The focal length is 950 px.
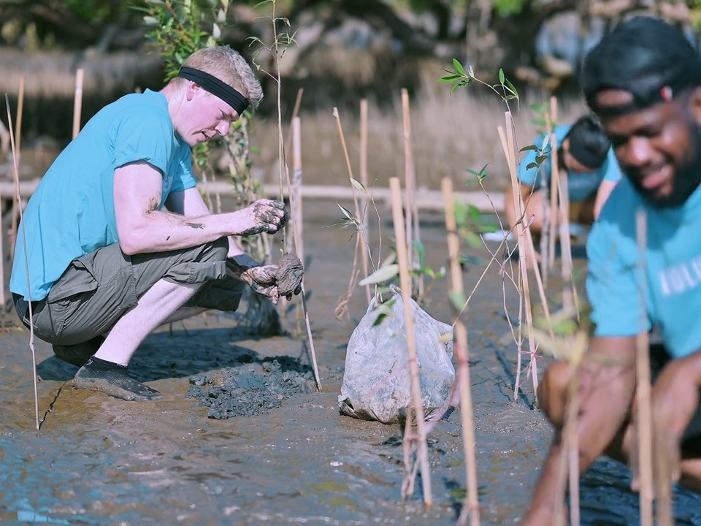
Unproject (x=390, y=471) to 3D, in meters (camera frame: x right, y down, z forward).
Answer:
(0.12, 0.64, 2.92)

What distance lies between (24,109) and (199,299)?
8939mm

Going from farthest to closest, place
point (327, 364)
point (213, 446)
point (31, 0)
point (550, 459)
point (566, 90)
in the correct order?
1. point (566, 90)
2. point (31, 0)
3. point (327, 364)
4. point (213, 446)
5. point (550, 459)

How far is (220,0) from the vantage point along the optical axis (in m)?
4.16

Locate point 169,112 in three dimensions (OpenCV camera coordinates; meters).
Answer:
(-0.66, -0.55, 3.46)

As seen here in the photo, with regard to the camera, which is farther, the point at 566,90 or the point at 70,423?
the point at 566,90

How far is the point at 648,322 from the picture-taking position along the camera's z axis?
2274 mm

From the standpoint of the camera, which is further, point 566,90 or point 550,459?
point 566,90

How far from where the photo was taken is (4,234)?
6.85 meters

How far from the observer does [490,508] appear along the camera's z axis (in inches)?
106

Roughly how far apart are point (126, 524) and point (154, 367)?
1.50 m

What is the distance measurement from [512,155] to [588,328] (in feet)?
3.67

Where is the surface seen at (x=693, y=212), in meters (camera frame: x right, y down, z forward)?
(0.75, -0.11, 2.10)

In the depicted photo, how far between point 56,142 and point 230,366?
24.9 ft

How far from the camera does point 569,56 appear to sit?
1503 centimetres

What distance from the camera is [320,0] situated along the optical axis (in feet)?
38.3

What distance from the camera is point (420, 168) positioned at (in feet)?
34.0

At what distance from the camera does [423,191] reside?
7.78 meters

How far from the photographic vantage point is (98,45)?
38.7ft

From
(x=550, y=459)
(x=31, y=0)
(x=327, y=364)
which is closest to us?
(x=550, y=459)

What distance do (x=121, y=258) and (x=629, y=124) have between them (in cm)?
202

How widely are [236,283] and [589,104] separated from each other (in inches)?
75.8
